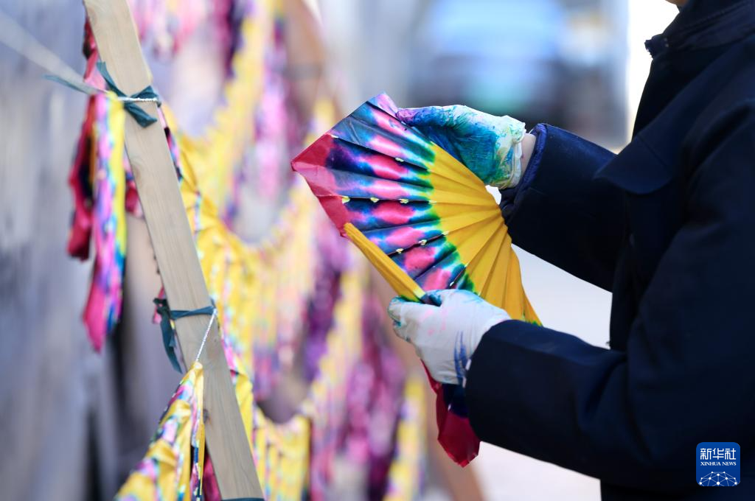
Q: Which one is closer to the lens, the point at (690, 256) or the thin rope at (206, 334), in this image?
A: the point at (690, 256)
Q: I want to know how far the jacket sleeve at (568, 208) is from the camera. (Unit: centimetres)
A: roughly 153 centimetres
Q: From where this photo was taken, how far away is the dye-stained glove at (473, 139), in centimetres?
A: roughly 151 centimetres
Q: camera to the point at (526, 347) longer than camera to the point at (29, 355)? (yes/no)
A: no
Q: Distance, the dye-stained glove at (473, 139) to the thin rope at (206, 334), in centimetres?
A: roughly 40 centimetres
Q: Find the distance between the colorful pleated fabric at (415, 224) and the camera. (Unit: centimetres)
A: roughly 145 centimetres
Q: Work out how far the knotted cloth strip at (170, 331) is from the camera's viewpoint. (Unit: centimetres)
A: roughly 141 centimetres
